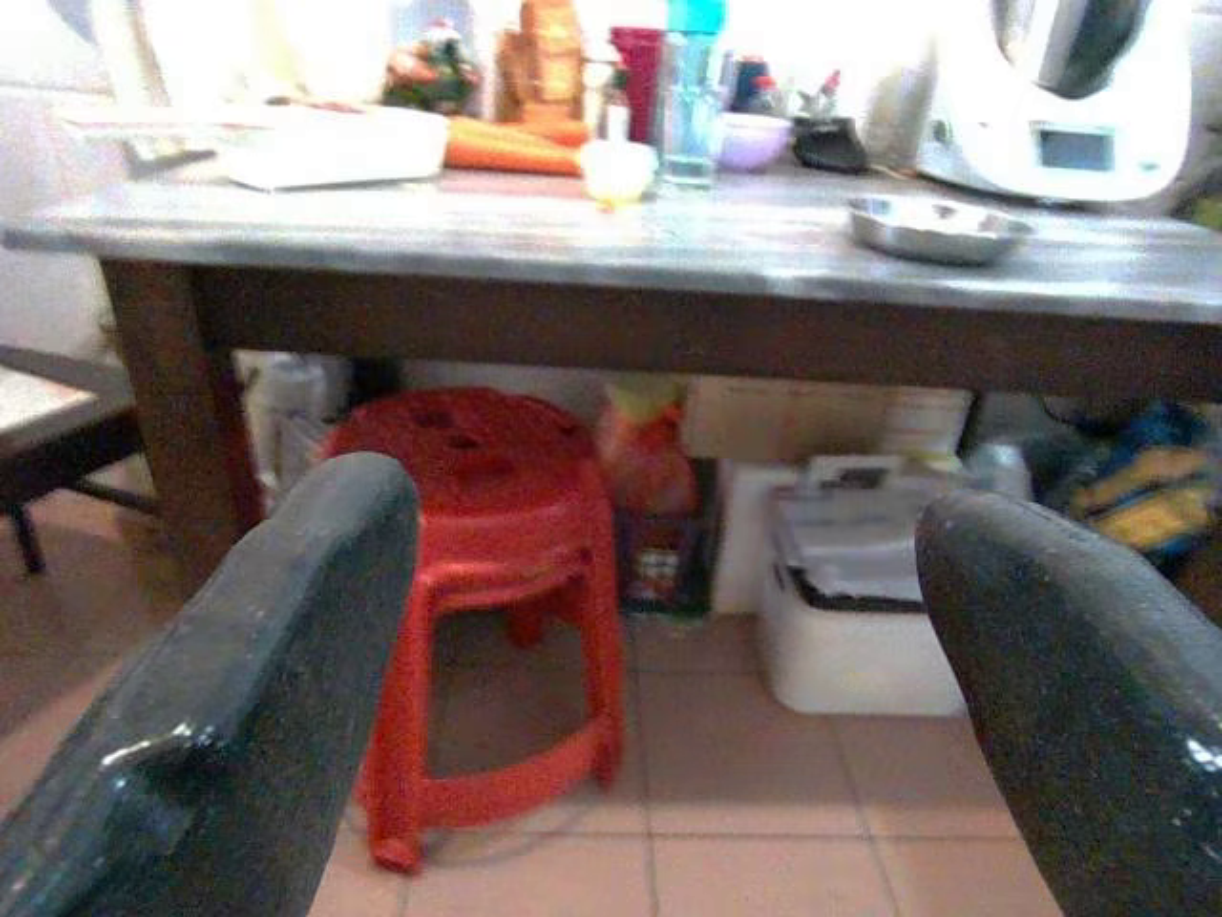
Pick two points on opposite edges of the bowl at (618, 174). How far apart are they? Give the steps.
True span ≈ 7.0 cm
Edges: (583, 174), (653, 174)
Span in the image = 653 - 583 = 70 px
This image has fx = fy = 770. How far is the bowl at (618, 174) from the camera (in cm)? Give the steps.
Depth = focal length × true span / span in the image = 770 × 7.0 / 70 = 77.0 cm
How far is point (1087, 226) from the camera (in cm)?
83.5
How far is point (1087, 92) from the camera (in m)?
0.94
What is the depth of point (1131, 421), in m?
1.13
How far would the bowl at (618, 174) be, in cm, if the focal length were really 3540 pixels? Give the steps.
Depth = focal length × true span / span in the image = 3540 × 7.0 / 70 = 354.0 cm
